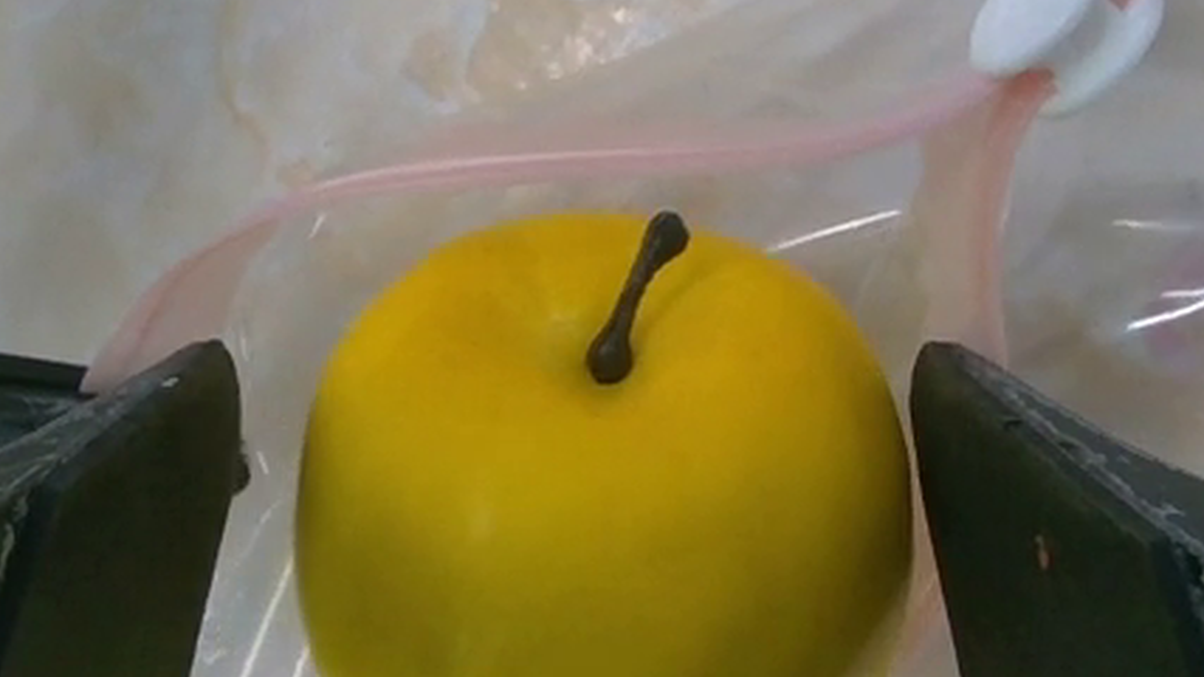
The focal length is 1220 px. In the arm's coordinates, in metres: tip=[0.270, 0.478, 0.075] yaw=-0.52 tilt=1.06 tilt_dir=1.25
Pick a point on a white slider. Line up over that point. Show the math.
White slider: pixel (1053, 29)
Spot straight below the gripper: (577, 368)
Gap right in the image: about 0.059 m
Gap up in the image: about 0.051 m
Image right, in the arm's axes = (cos(yaw), sin(yaw)) = (cos(-0.52), sin(-0.52)) = (0.868, -0.497)
Image up, in the arm's axes = (-sin(yaw), cos(yaw)) = (0.497, 0.868)
Move = gap right * image right + gap up * image up = 0.059 * (0.868, -0.497) + 0.051 * (0.497, 0.868) = (0.077, 0.015) m
New position = tip + move = (0.270, 0.478) + (0.077, 0.015) = (0.347, 0.493) m
Length of the move = sqrt(0.077^2 + 0.015^2) = 0.078 m
Lined up to begin with (within 0.02 m)? 0.078 >= 0.02, so no
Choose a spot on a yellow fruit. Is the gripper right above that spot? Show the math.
Yellow fruit: pixel (604, 551)
Spot straight below the gripper: (577, 368)
Gap right in the image: about 0.013 m
Gap up in the image: about -0.018 m
Image right, in the arm's axes = (cos(yaw), sin(yaw)) = (cos(-0.52), sin(-0.52)) = (0.868, -0.497)
Image up, in the arm's axes = (-sin(yaw), cos(yaw)) = (0.497, 0.868)
Move = gap right * image right + gap up * image up = 0.013 * (0.868, -0.497) + (-0.018) * (0.497, 0.868) = (0.002, -0.022) m
New position = tip + move = (0.270, 0.478) + (0.002, -0.022) = (0.272, 0.456) m
Length of the move = sqrt(0.002^2 + (-0.022)^2) = 0.022 m
Lined up (within 0.02 m)? 0.022 >= 0.02, so no
